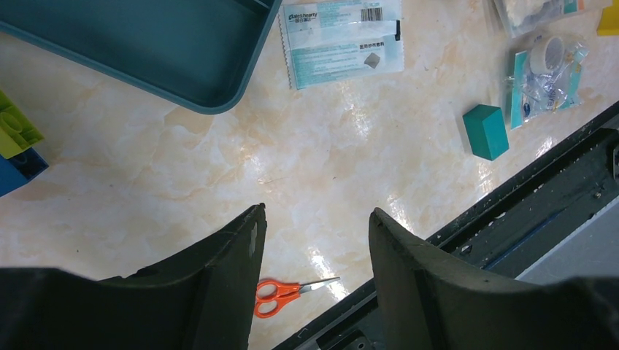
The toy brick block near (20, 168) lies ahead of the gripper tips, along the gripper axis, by 1.4 in.
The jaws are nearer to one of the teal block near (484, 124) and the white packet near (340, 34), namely the white packet.
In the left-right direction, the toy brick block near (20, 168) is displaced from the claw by 6.6 in to the left.
